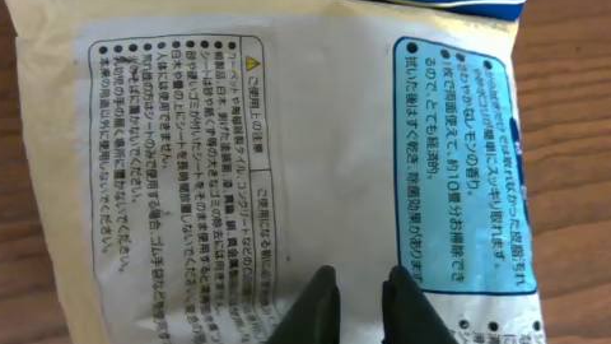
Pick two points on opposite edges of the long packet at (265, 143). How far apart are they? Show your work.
Actual span ≈ 12.1 cm
Endpoints: (26, 143), (519, 143)
Span in pixels = 519 - 26 = 493 px
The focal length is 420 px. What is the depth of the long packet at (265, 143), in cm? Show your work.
Depth = focal length × actual span / span in pixels = 420 × 12.1 / 493 = 10.3 cm
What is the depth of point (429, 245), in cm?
9.5
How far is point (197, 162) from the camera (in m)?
0.091
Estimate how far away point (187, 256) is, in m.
0.088
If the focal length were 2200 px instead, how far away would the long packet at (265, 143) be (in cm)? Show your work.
Depth = focal length × actual span / span in pixels = 2200 × 12.1 / 493 = 54.0 cm
